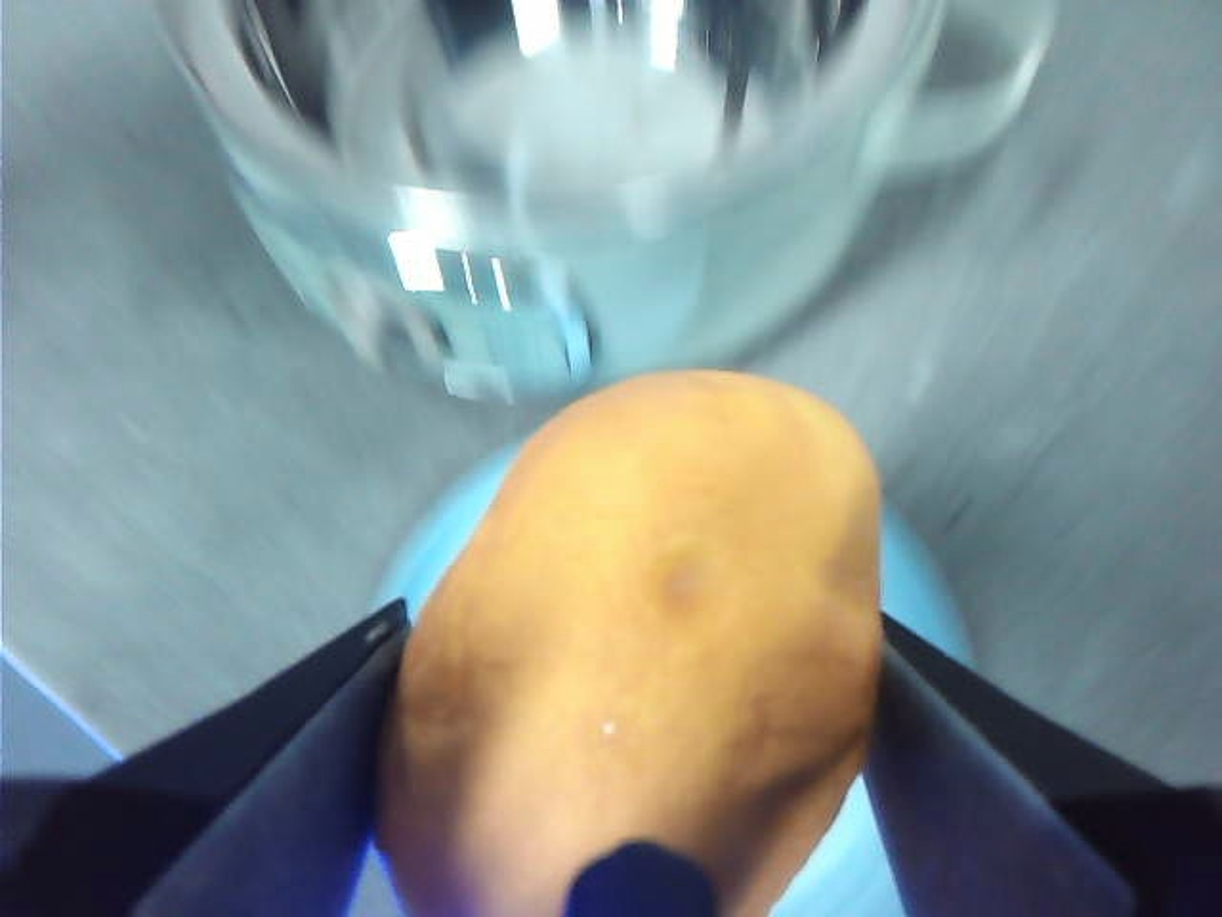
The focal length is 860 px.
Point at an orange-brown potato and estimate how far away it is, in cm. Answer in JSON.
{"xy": [642, 658], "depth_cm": 8.6}
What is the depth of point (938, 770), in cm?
9.6
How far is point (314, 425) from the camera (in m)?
0.35
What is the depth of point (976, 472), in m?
0.33
